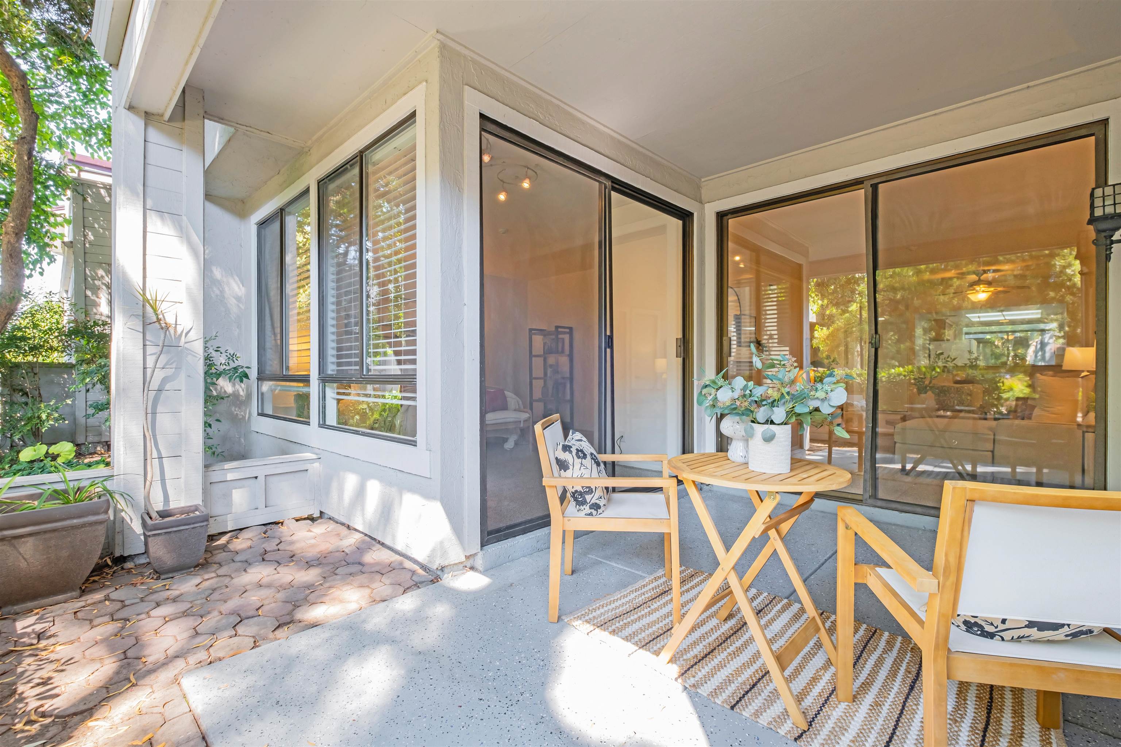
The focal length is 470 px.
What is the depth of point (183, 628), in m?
1.820
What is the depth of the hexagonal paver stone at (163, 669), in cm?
156.0
